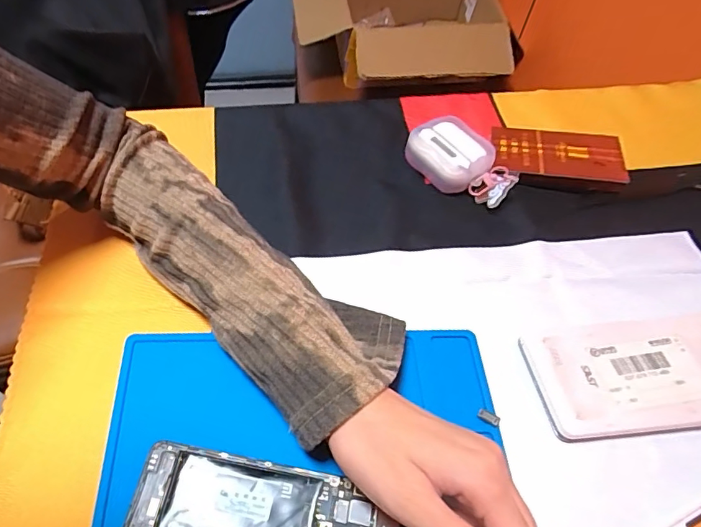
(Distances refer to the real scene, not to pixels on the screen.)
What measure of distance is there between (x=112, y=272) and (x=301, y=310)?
156mm

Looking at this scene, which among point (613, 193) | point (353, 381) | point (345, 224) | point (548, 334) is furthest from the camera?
point (613, 193)

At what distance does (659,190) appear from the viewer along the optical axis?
43.4cm

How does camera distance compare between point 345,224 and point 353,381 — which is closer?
point 353,381

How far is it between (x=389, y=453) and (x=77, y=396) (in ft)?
0.642

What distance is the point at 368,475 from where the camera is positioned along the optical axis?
0.221 metres

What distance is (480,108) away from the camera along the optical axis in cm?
48.1

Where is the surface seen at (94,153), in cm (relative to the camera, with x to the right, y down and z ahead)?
(-16.6, -7.1, 30.0)

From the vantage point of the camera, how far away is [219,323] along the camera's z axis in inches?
11.23

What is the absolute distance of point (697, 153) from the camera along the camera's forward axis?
1.561 ft

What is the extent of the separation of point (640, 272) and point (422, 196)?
0.164 meters

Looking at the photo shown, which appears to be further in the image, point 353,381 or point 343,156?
point 343,156

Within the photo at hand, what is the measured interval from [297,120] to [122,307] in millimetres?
237

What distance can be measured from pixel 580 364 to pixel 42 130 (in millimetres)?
353

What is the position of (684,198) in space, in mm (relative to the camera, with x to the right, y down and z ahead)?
(262, -49, 432)

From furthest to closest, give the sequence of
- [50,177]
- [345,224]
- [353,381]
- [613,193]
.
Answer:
[613,193], [345,224], [50,177], [353,381]

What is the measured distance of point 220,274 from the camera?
0.925ft

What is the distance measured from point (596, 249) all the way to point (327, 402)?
0.256 m

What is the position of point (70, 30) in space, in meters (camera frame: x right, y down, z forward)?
(-0.313, -0.259, 0.524)

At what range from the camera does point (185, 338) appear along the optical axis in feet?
0.987

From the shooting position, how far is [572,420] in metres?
0.290

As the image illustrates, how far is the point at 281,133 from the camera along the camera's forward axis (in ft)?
1.440
